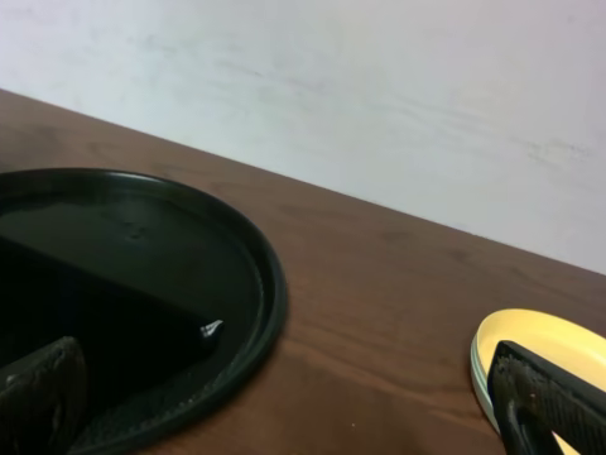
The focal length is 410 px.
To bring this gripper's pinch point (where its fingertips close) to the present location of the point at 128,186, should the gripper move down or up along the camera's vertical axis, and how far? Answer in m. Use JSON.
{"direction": "up", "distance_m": 0.083}

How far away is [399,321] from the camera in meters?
0.39

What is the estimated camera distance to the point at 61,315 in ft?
0.99

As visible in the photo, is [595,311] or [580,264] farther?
[580,264]

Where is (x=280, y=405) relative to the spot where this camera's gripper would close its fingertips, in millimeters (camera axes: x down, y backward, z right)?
(89, -190, -11)

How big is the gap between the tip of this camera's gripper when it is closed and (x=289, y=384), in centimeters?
22.2

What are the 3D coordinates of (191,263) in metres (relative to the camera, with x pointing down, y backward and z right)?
(0.035, -0.391, -0.108)

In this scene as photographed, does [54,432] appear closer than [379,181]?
Yes

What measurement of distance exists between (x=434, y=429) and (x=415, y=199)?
0.37 m

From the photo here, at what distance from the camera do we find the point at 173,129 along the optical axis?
2.241 feet

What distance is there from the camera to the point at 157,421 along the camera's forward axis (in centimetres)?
24.6

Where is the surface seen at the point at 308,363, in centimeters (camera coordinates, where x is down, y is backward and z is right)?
(10.7, -32.4, 0.4)

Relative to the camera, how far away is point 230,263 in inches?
15.96

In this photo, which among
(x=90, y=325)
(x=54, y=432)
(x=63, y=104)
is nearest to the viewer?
(x=54, y=432)

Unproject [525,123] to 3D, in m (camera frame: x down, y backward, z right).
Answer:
(-0.133, -0.536, 0.284)

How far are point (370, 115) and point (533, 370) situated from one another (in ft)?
1.75

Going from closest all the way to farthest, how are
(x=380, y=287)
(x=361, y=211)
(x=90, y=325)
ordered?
1. (x=90, y=325)
2. (x=380, y=287)
3. (x=361, y=211)

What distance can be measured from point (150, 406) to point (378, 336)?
0.20 m

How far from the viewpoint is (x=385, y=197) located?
626 millimetres

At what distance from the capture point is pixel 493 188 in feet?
1.90

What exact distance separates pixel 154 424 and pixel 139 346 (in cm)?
6.7

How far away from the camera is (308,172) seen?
64.5cm

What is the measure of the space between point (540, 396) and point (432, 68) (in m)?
0.53

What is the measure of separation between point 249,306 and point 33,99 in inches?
26.48

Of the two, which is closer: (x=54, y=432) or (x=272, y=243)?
(x=54, y=432)

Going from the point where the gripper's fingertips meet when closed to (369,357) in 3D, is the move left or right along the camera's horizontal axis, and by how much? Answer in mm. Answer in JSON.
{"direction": "right", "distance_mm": 60}

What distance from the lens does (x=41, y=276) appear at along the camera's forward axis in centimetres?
33.0
